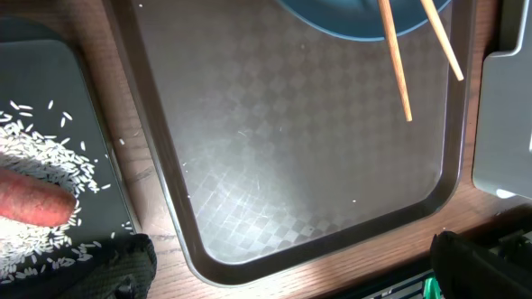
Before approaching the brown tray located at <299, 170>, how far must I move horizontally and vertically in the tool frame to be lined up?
right 0.9 centimeters, then down 6.8 centimeters
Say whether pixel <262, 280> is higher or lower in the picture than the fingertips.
lower
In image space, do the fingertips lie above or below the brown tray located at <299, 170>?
below
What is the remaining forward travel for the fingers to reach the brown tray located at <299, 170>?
around 16.3 centimeters
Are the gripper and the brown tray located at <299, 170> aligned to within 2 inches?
nope
